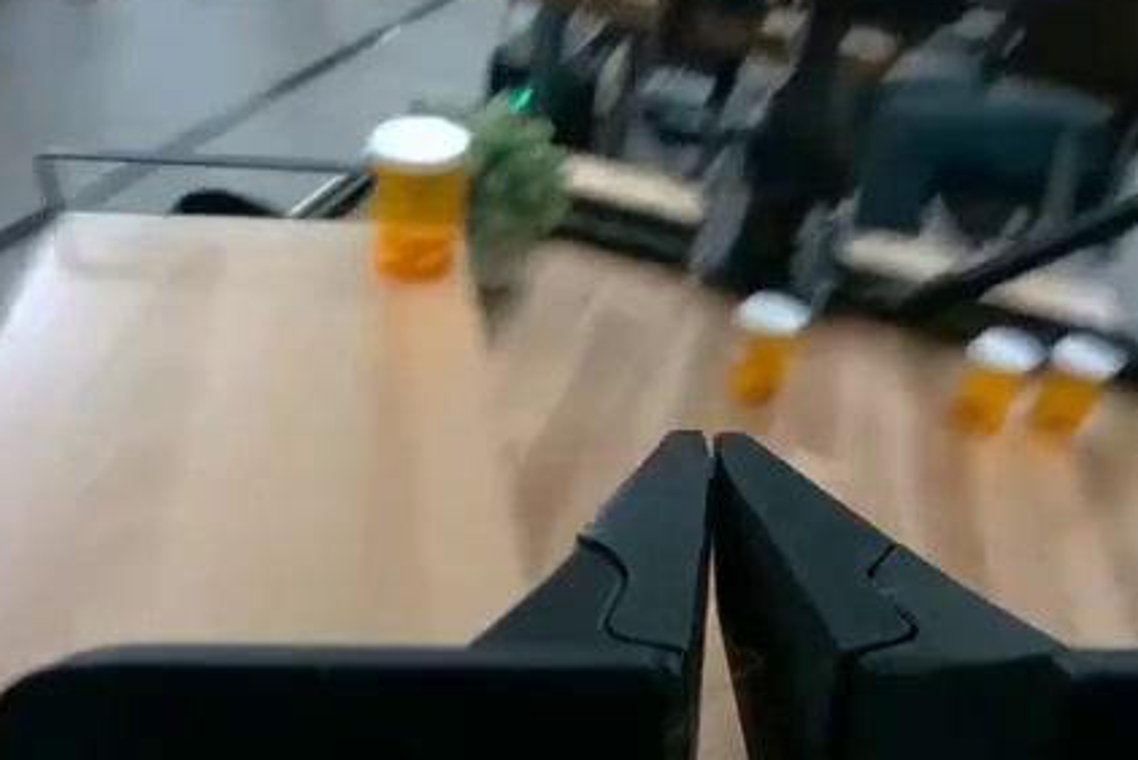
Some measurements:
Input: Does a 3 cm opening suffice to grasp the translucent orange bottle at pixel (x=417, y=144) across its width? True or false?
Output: False
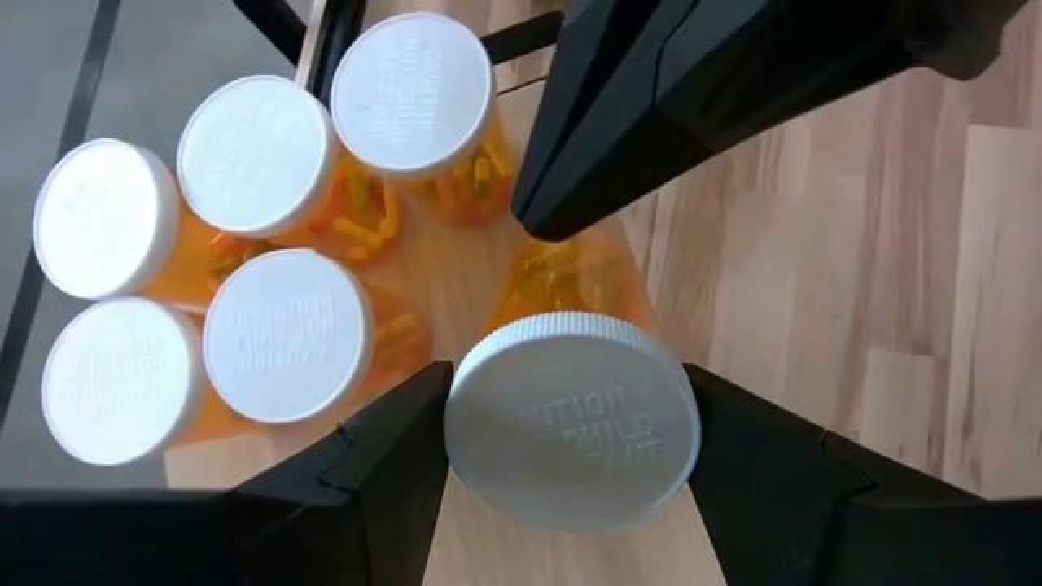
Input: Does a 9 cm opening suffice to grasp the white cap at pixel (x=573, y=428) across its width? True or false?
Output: True
